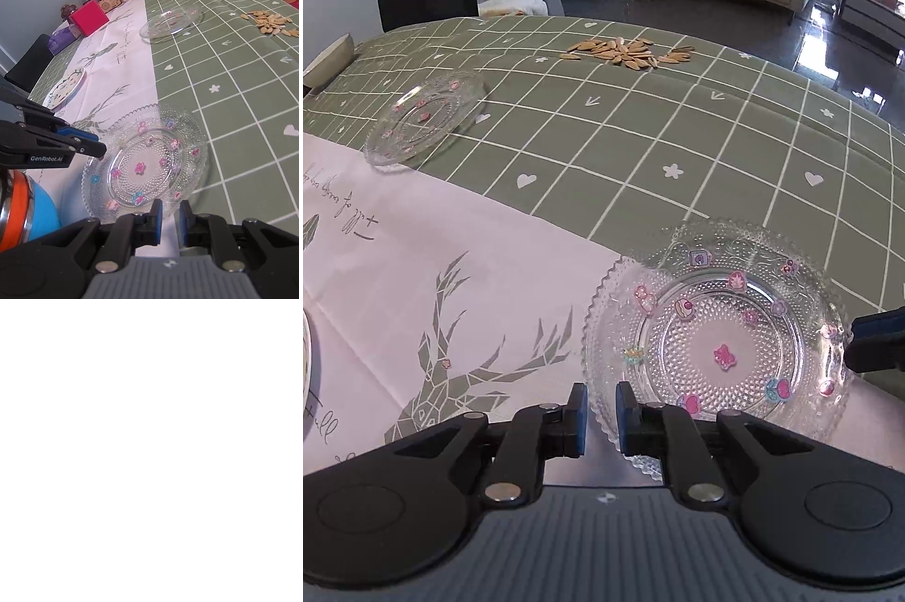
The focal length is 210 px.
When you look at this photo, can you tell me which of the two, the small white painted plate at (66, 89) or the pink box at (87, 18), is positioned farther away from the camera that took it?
pink box

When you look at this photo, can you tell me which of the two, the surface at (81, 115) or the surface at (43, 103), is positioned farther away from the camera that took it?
surface at (43, 103)

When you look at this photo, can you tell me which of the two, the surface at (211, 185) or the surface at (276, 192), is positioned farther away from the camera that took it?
surface at (211, 185)

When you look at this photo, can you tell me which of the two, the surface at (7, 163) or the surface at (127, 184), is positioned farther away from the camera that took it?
surface at (127, 184)

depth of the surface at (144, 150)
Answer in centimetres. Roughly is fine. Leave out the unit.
21

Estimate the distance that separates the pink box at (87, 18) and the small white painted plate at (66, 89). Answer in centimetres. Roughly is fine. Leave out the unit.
43

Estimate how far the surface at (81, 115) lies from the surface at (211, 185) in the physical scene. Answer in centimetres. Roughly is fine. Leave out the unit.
27

